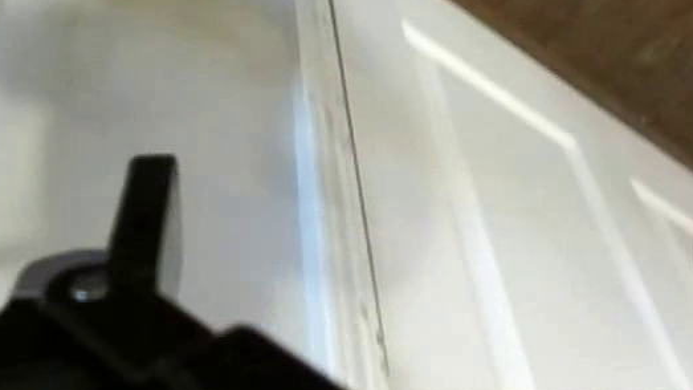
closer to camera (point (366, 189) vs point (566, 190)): point (366, 189)
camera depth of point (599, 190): 124 cm
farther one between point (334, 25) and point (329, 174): point (334, 25)
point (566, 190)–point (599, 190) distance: 10 cm
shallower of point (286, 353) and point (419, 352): point (286, 353)
